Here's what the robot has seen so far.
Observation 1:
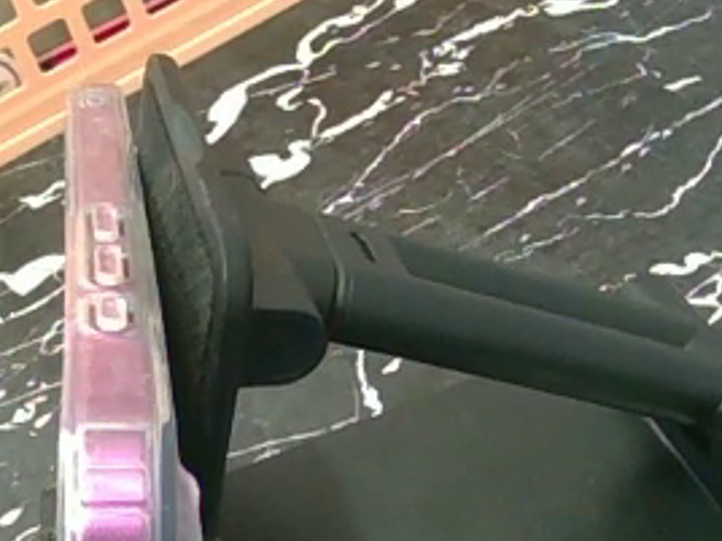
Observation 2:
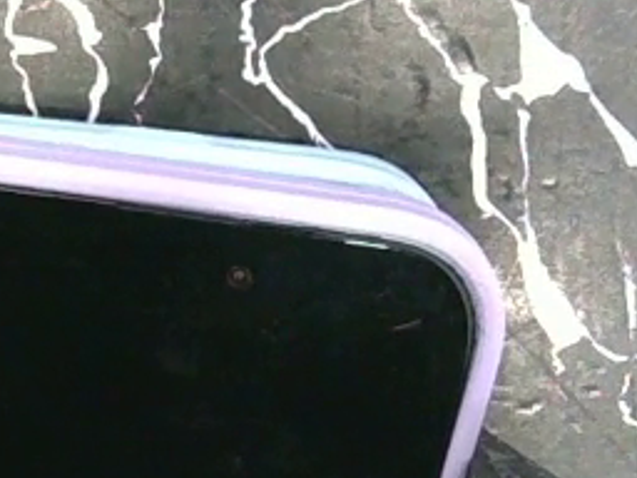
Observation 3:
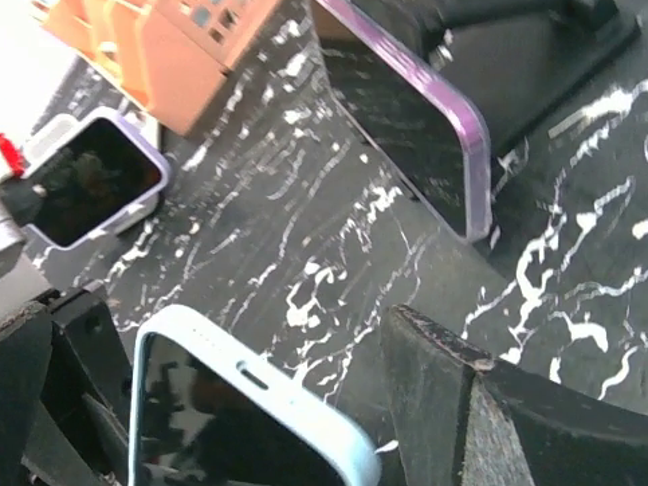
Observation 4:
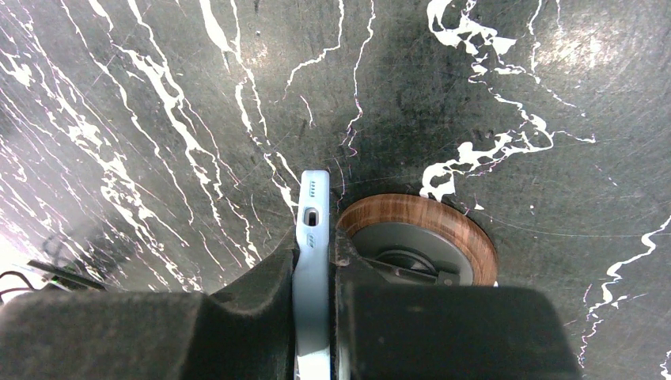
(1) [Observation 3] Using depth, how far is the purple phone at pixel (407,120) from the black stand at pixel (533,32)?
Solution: 10.7 cm
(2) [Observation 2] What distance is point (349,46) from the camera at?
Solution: 13.7 cm
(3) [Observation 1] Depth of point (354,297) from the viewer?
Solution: 16.1 cm
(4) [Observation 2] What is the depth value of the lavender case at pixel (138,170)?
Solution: 11.8 cm
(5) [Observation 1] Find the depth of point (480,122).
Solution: 33.1 cm
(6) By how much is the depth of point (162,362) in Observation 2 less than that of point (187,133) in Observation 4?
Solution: 8.6 cm
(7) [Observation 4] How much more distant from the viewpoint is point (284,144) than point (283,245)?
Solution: 6.7 cm
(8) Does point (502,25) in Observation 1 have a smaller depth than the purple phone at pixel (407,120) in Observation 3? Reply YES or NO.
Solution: NO
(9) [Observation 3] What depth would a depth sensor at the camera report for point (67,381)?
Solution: 23.0 cm
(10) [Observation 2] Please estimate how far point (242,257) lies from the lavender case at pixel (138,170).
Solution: 1.5 cm
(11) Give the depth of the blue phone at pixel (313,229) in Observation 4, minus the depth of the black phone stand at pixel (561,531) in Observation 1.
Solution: -8.4 cm
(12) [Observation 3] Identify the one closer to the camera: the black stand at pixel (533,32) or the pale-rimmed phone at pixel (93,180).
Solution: the black stand
